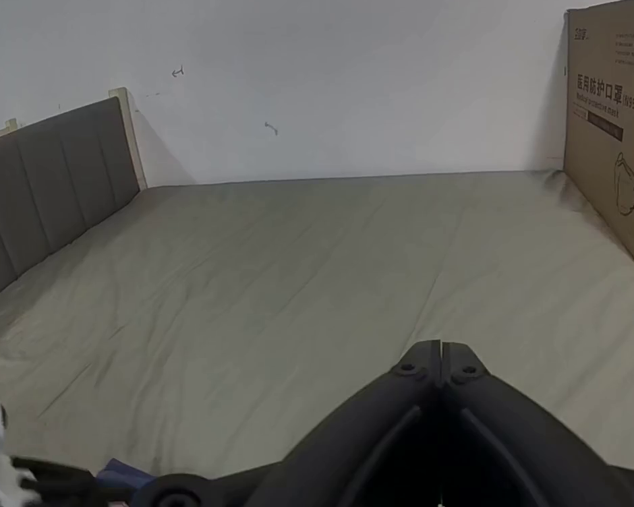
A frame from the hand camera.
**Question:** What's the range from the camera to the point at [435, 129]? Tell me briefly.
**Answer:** The camera is 106.5 cm from the point at [435, 129].

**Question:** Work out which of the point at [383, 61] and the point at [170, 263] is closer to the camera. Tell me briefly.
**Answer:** The point at [170, 263] is closer to the camera.

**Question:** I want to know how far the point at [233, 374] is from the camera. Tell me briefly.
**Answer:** 53.0 cm, roughly.

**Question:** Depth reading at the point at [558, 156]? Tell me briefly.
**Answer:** The depth is 98.7 cm.

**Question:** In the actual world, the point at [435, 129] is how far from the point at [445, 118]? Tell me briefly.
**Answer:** The distance is about 4.7 cm.

